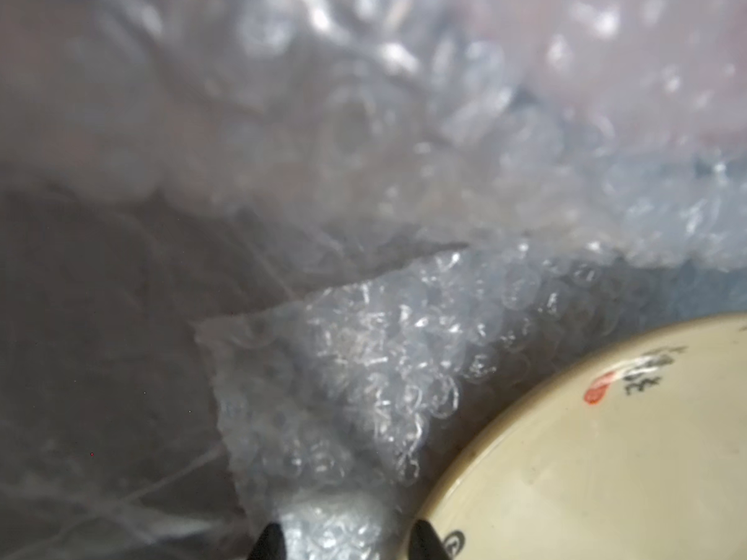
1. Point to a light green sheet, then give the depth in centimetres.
can't see any light green sheet
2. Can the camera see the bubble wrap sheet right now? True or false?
true
